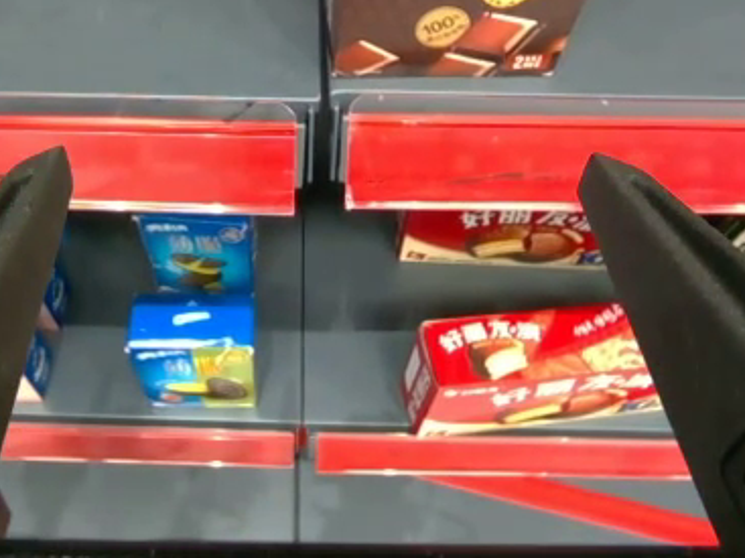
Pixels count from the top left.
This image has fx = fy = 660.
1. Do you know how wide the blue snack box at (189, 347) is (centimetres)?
9.5cm.
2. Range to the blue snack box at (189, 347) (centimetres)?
49.5cm.
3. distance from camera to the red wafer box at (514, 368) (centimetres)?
49.3cm.
